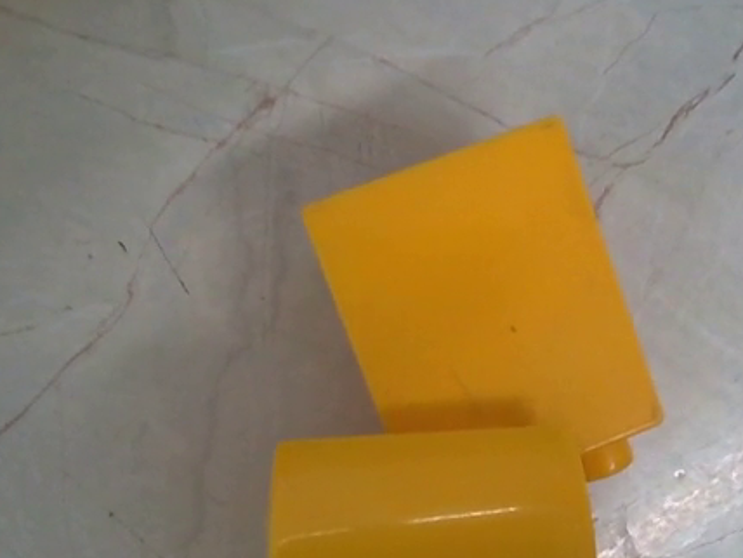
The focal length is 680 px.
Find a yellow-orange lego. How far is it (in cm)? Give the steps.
Location: (467, 268)
Endpoints: (363, 372), (617, 283)
Apparent size = √((617 − 363)² + (372 − 283)²) = 269 px
Real size ≈ 3.1 cm
Depth = focal length × real size / apparent size = 680 × 3.1 / 269 = 7.8 cm
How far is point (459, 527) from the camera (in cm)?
6.7
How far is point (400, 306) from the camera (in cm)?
7.7
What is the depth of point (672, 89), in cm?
11.0
